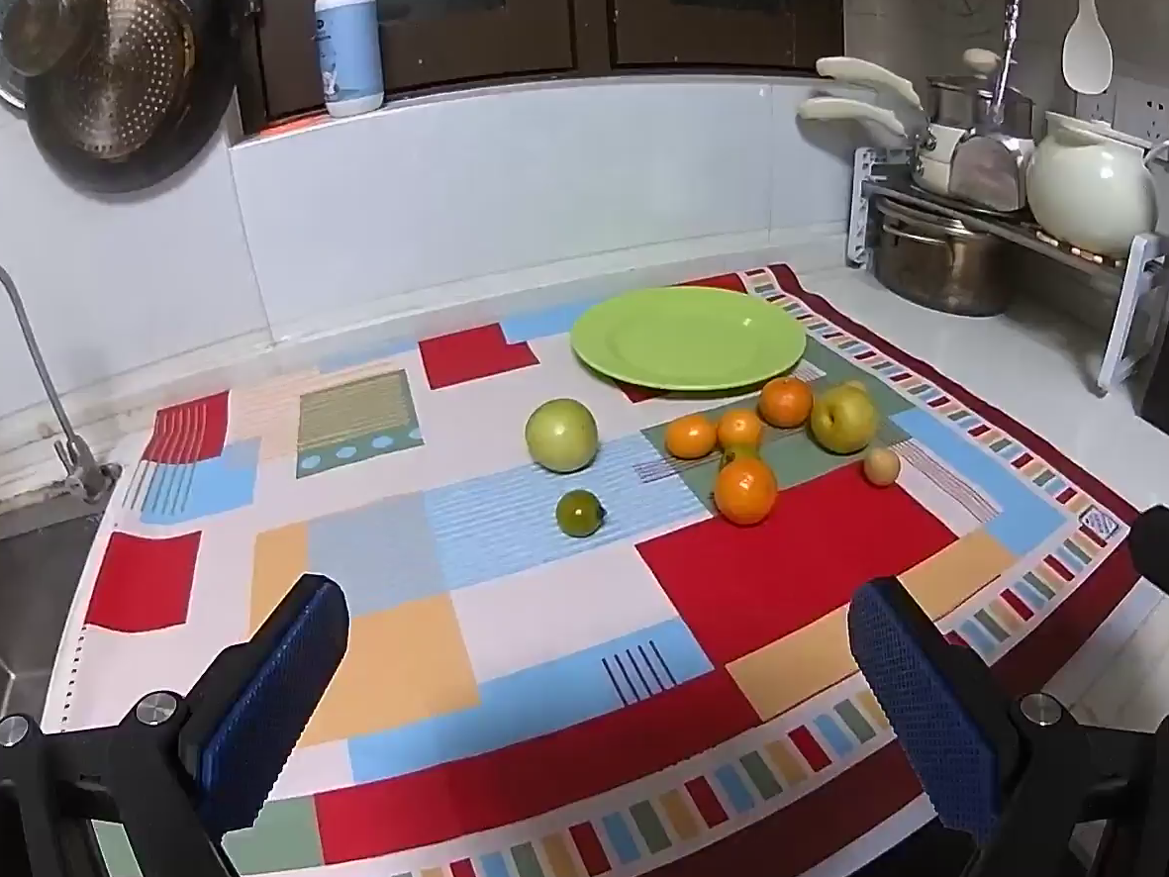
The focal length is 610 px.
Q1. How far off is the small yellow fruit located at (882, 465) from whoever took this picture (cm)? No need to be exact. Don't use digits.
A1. Thirty-eight centimetres.

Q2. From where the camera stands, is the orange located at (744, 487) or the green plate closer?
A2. The orange.

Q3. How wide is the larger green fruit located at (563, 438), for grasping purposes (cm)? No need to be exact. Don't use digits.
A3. Five centimetres.

